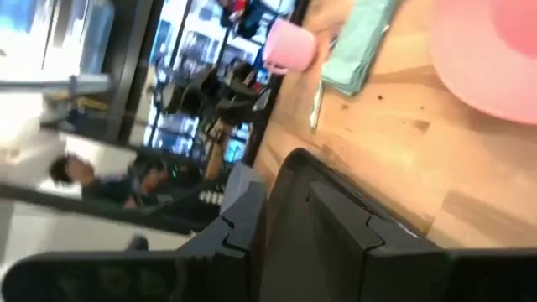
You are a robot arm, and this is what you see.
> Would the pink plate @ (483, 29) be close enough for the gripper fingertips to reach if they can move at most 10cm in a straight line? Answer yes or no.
No
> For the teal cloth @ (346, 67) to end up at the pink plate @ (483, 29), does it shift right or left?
Right
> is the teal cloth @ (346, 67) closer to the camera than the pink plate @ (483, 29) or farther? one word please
Farther
